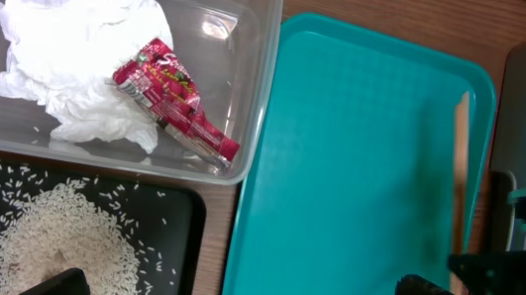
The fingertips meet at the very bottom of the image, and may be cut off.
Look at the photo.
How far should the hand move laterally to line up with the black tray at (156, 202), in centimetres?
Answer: left: 9.1 cm
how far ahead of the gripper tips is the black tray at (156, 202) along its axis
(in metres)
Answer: 0.219 m
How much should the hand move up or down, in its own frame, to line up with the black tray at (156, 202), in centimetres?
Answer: down: 10.3 cm
